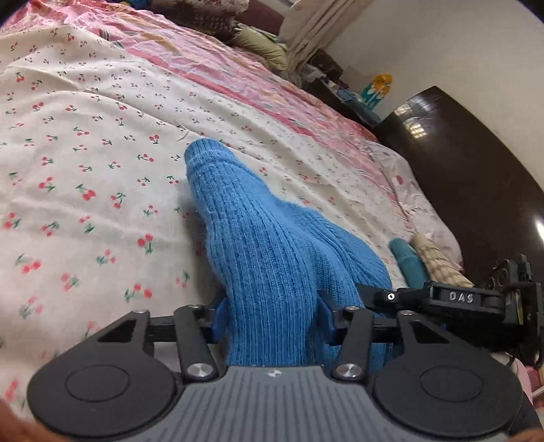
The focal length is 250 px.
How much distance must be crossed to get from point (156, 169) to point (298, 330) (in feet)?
0.664

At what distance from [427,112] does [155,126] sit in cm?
158.3

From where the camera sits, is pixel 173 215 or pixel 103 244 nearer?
pixel 103 244

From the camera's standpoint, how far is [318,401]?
49mm

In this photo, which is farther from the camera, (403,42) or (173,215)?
(403,42)

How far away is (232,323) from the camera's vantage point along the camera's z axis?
0.417 feet

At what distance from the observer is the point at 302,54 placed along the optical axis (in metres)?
1.652

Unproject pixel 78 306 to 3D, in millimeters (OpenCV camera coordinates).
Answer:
(-111, 40, 108)

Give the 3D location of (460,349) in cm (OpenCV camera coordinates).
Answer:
(5.9, 3.6, 5.8)

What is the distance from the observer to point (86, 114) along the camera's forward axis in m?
0.195

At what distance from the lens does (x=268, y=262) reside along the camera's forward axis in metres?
0.136

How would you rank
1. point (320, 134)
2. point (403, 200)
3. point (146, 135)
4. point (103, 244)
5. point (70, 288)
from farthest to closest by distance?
point (403, 200) > point (320, 134) > point (146, 135) > point (103, 244) > point (70, 288)

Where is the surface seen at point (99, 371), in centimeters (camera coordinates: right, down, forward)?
(-4.8, 3.7, 4.9)

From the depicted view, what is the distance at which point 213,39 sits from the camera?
0.764 metres

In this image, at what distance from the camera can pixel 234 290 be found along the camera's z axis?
12.9cm

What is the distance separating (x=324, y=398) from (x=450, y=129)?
62.20 inches

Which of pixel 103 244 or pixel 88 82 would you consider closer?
pixel 103 244

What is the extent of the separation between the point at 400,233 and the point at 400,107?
1223 mm

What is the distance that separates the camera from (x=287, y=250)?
5.54 inches

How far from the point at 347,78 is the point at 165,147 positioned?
2.216 meters

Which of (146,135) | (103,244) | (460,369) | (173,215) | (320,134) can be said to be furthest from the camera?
(320,134)

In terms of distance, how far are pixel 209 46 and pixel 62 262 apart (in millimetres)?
808

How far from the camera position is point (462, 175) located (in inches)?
39.95
